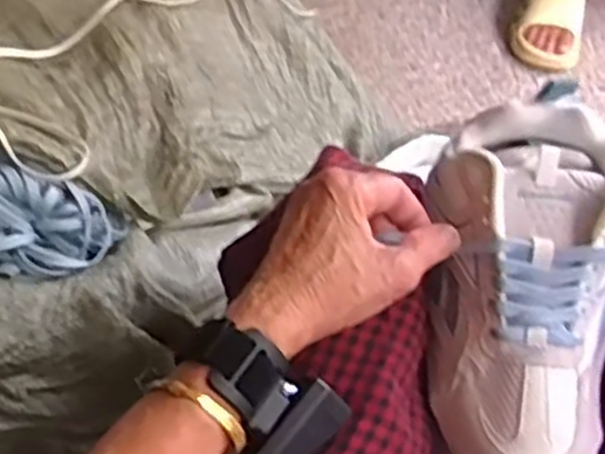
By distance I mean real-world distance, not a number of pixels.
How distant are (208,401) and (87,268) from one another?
292 millimetres

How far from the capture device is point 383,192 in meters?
0.437

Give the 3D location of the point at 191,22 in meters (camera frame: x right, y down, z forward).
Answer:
(-0.117, -0.211, 0.854)

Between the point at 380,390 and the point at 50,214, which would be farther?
the point at 50,214

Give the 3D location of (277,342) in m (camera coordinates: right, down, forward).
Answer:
(-0.012, 0.056, 0.378)

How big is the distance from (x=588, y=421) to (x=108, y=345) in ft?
1.162

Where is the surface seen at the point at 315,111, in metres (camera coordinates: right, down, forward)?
(0.014, -0.132, 0.943)

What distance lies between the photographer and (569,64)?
1.248 meters

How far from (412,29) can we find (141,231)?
781 millimetres

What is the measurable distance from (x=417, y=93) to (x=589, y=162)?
75.1 cm

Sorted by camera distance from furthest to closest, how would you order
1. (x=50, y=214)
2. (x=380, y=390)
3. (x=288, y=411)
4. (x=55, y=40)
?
(x=55, y=40)
(x=50, y=214)
(x=380, y=390)
(x=288, y=411)

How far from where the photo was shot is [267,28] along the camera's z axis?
0.927 meters

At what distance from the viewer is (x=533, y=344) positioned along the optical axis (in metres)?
0.433

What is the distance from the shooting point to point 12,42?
75.9 cm

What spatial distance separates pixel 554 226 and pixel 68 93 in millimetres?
468

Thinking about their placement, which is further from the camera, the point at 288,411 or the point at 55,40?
the point at 55,40

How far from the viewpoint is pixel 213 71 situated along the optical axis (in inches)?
32.96

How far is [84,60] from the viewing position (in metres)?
0.762

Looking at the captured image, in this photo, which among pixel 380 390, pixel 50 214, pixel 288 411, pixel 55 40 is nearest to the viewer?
pixel 288 411

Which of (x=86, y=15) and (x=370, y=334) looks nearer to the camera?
(x=370, y=334)

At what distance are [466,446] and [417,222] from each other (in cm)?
12.9

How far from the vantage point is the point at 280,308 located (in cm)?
38.0

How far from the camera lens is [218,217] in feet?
2.471
